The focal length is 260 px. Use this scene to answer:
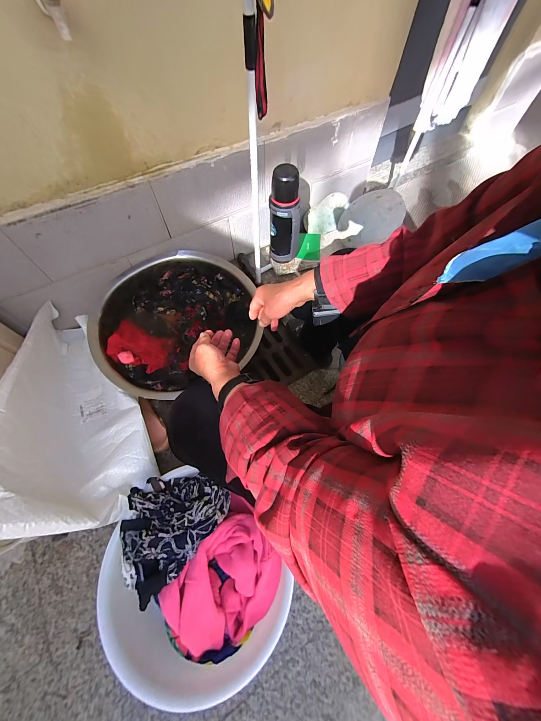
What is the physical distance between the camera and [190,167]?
2.620 ft

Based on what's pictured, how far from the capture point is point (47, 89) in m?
0.53

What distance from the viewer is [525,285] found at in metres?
0.13

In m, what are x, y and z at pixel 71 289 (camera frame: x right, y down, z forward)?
(-0.660, -0.235, 0.856)

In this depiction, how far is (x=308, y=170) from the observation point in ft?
3.57

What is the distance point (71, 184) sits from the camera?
67.5 cm

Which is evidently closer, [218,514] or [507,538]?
[507,538]

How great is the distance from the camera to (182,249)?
3.186 ft

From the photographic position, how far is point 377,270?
1.152 feet

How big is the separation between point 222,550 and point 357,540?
598 millimetres

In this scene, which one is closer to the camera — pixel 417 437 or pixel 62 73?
pixel 417 437

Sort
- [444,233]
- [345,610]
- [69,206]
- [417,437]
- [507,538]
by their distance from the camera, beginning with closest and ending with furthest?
1. [507,538]
2. [417,437]
3. [345,610]
4. [444,233]
5. [69,206]

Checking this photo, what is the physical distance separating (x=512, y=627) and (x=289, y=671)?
81.0cm

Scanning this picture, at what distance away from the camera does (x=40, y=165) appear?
617mm

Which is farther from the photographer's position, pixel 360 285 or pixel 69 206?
pixel 69 206

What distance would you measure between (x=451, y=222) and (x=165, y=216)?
0.89 metres

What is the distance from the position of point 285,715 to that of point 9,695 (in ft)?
1.96

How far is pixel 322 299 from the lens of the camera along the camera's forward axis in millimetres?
417

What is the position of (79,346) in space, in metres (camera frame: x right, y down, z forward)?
(-0.687, -0.051, 0.931)

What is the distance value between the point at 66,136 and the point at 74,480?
82.9cm

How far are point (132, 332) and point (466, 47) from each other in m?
1.31

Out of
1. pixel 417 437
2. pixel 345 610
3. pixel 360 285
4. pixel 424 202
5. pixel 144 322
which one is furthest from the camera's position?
pixel 424 202

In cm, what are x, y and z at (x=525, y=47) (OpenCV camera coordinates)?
(129.5, -158.9, 130.9)
